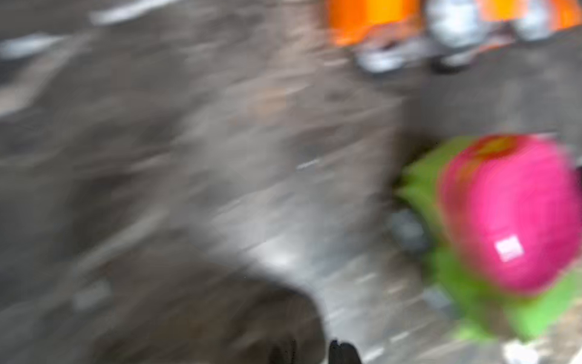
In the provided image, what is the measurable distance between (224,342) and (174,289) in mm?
17

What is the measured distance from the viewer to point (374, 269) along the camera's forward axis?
109mm

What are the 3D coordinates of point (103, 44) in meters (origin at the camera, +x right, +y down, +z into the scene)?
(-0.036, -0.025, 0.078)

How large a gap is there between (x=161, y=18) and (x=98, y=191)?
3.4 cm

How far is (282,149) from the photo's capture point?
94mm

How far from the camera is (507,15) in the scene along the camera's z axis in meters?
0.076

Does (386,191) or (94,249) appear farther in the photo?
(386,191)

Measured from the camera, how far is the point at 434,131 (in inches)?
4.27

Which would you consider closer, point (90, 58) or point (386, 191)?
point (90, 58)

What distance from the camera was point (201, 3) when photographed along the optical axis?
0.083 meters

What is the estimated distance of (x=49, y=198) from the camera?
81 millimetres

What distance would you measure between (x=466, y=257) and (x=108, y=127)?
0.253 feet

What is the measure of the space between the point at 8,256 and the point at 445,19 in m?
0.089

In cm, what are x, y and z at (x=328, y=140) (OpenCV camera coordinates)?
(0.9, -1.0, 9.8)

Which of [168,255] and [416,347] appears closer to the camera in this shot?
[168,255]

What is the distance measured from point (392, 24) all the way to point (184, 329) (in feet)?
0.242

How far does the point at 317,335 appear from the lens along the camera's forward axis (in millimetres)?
107

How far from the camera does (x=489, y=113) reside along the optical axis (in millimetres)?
114

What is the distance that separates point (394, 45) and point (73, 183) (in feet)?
0.225

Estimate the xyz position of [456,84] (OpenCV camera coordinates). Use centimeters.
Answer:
(4.6, -2.6, 10.8)

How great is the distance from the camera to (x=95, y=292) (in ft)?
0.284
